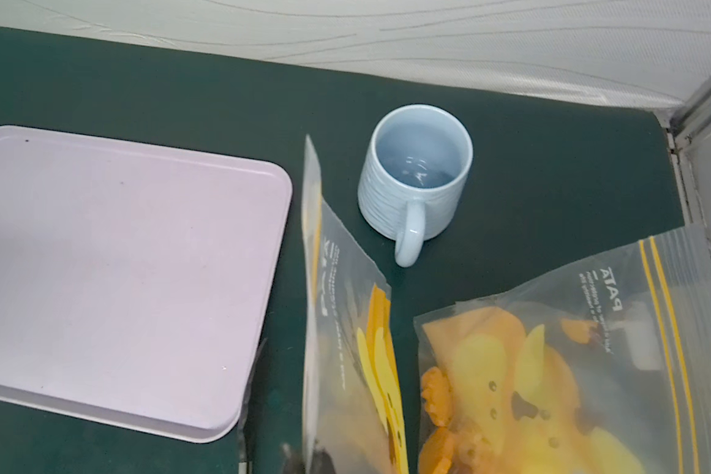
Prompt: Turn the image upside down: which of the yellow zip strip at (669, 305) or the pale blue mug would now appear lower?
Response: the pale blue mug

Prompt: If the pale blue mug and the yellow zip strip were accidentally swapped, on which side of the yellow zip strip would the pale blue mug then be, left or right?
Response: right

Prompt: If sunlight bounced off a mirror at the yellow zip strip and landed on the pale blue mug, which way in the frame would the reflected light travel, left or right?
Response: left

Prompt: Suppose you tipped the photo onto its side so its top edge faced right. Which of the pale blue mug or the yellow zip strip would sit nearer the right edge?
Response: the pale blue mug

